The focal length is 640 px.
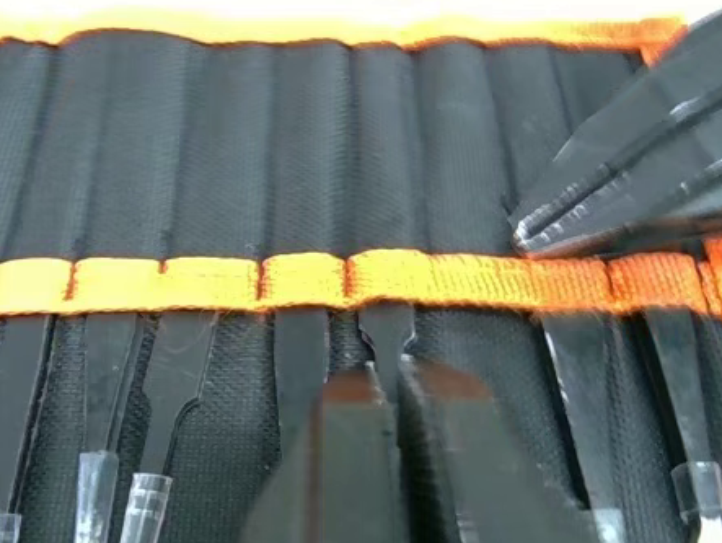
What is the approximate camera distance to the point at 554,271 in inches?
4.62

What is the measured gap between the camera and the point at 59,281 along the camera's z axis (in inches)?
4.40

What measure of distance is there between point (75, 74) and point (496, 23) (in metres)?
0.095

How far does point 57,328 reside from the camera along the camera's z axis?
110 mm

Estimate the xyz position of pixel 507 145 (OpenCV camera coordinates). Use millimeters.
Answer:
(30, -26, 136)

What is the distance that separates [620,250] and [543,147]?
0.099 feet

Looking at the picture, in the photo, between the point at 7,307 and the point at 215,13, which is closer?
the point at 7,307

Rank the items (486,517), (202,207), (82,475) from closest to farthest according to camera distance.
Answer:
(486,517), (82,475), (202,207)

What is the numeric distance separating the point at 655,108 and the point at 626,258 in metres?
0.026

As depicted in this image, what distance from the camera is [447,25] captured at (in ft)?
0.501

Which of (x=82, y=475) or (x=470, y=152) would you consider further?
(x=470, y=152)

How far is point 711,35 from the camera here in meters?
0.112

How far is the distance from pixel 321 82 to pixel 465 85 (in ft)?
0.103

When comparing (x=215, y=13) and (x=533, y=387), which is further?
(x=215, y=13)

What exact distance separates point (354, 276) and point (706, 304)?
2.53 inches

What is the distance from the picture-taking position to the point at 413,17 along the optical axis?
6.07 inches

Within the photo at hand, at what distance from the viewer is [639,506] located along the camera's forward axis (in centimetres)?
10.1

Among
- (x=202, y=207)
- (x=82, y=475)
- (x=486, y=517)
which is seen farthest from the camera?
(x=202, y=207)

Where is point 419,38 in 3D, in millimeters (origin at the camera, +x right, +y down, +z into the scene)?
(13, -53, 151)

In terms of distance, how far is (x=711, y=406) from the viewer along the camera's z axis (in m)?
0.110

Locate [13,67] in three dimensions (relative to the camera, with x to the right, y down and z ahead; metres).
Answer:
(-0.076, -0.044, 0.139)

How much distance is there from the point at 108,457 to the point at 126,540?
13mm

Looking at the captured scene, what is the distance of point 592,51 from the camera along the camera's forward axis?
0.493 ft
